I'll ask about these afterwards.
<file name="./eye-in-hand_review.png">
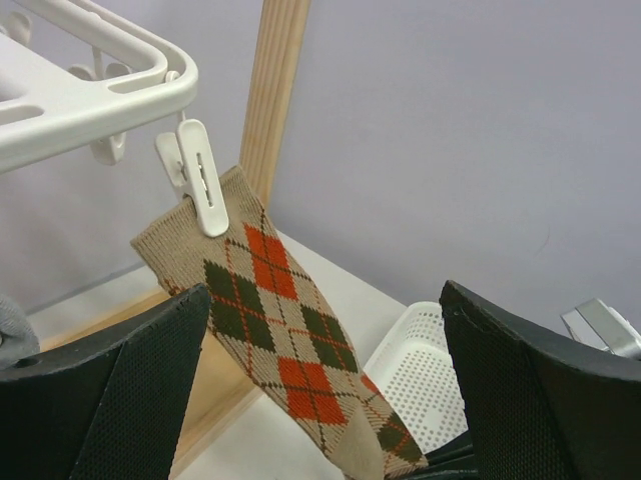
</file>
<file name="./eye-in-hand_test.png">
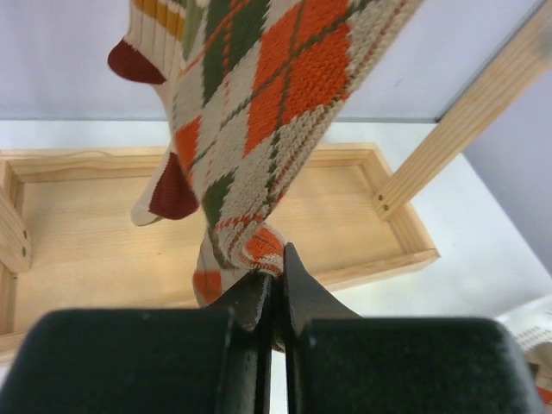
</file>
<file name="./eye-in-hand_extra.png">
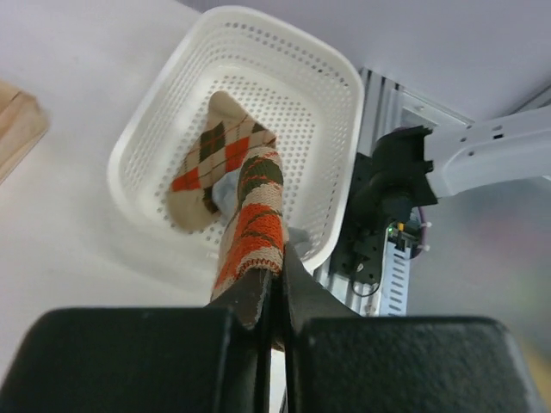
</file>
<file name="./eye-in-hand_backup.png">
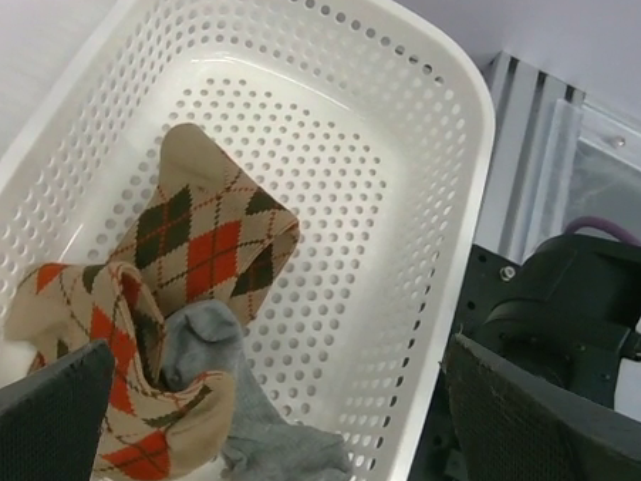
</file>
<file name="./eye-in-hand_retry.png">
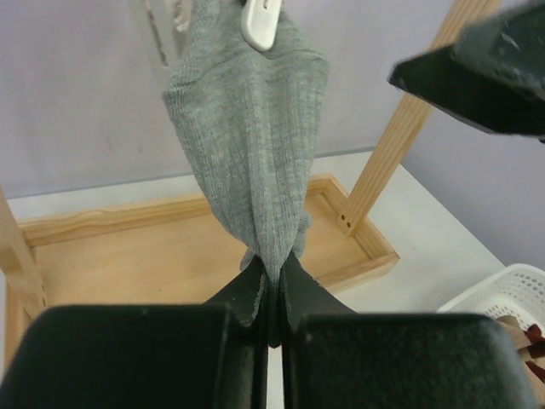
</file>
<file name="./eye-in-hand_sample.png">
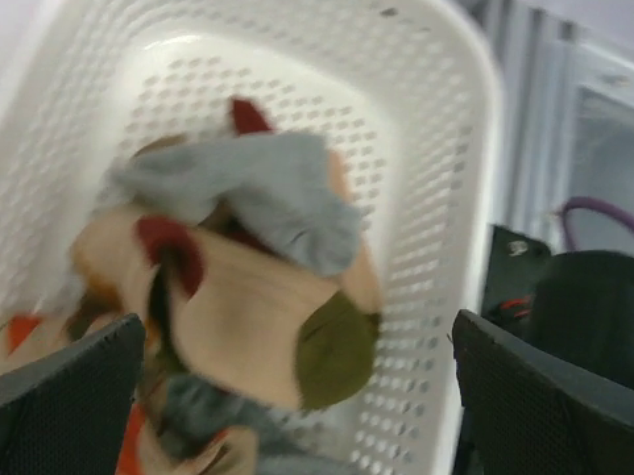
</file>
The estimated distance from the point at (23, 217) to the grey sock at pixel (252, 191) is eleven centimetres.
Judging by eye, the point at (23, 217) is twenty-five centimetres from the camera.
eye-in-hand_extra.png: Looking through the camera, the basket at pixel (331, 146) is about forty-seven centimetres away.
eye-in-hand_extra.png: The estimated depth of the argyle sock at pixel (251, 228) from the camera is thirteen centimetres.
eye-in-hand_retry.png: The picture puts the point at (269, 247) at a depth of eleven centimetres.
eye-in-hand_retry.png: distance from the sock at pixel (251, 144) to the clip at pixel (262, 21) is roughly four centimetres
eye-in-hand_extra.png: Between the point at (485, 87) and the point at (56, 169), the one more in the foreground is the point at (56, 169).
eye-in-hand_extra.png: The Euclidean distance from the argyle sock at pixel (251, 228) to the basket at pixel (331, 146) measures thirty-seven centimetres.
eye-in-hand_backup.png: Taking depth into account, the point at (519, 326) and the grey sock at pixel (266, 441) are fifteen centimetres apart.
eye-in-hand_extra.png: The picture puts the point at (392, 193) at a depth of thirty-six centimetres.
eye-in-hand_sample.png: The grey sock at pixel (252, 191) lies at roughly twenty-six centimetres from the camera.
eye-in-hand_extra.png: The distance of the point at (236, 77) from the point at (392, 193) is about thirty centimetres.
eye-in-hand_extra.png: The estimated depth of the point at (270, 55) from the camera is fifty centimetres.
